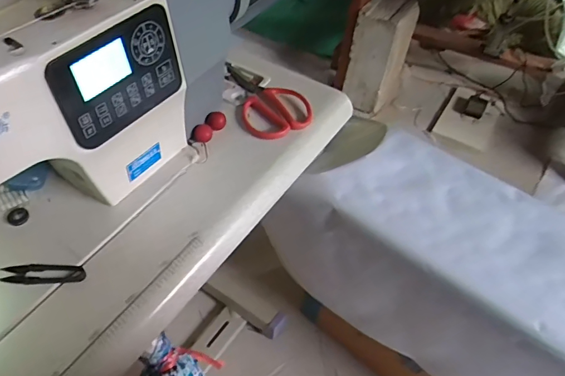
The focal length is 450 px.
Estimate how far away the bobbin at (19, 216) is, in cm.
55.0
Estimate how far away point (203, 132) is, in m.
0.61
